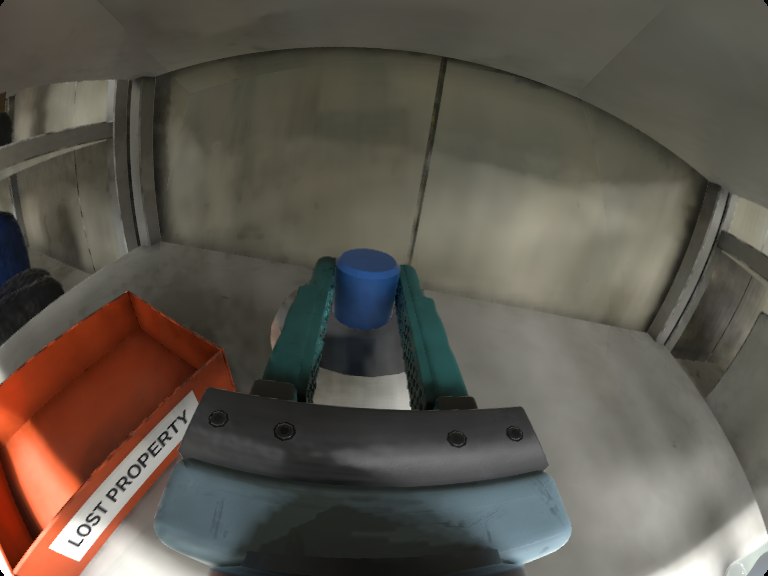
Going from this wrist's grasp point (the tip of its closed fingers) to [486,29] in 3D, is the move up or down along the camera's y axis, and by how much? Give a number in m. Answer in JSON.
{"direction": "up", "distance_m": 0.208}

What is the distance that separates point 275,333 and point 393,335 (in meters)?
0.063

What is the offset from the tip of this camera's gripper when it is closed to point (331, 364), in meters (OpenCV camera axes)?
(-0.013, 0.043, -0.041)

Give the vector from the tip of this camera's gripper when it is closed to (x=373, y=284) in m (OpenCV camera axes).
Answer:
(0.006, 0.007, -0.032)

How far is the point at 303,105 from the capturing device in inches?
12.95

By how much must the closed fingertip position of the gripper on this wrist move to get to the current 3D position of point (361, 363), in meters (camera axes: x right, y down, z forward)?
(0.000, 0.043, -0.038)

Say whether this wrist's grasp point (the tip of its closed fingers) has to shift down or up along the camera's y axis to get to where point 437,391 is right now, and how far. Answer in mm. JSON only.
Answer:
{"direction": "down", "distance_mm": 39}

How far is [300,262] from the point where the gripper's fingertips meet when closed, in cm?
30.7

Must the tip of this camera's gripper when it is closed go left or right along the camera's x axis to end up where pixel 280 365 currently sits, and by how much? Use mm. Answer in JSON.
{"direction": "left", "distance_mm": 21}

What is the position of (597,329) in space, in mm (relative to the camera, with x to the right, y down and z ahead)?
(350, 68, 377)

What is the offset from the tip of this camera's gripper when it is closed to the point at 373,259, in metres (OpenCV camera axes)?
(0.005, -0.006, -0.020)

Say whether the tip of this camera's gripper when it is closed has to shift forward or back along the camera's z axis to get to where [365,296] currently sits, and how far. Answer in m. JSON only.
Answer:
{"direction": "back", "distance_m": 0.029}

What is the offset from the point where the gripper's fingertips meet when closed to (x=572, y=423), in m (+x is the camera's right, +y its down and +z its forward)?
(0.196, 0.141, 0.050)

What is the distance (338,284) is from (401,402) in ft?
0.219

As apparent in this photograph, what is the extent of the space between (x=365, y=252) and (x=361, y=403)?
78 mm

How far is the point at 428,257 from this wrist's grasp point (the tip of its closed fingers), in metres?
0.261

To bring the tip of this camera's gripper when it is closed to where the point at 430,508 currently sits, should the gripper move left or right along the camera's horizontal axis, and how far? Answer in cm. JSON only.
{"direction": "right", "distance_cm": 1.9}

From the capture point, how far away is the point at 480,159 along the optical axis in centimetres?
33.7

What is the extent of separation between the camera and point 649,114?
0.178 metres

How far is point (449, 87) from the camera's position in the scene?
297 mm
